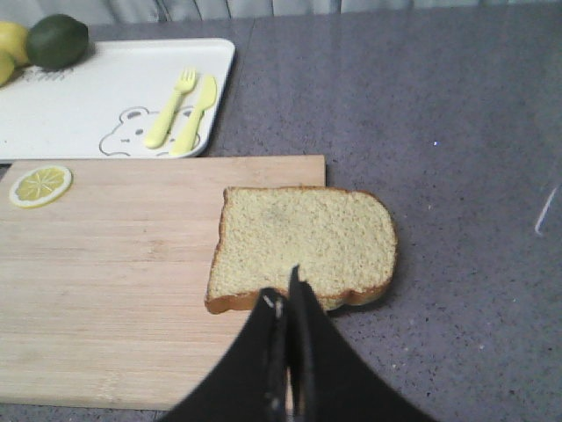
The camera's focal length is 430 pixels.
Prompt: From the viewpoint of this shot, is pixel (435, 294) under 600 mm away? Return a boolean.
Response: True

Prompt: Are the camera and pixel (505, 41) separated by more than 320 mm? Return a boolean.
Response: True

Prompt: Check whether the distance from the camera to pixel (414, 70) exceeds 700 mm. Return a boolean.
Response: False

Prompt: depth of pixel (46, 67)
In millimetres, please. Number only.
Response: 610

Prompt: Verify: pixel (171, 153) has smaller depth from the camera than pixel (211, 268). Return a boolean.
Response: False

Prompt: Let me check the distance from pixel (46, 67) to pixel (414, 70). In millimetres, please. Number only.
Response: 500

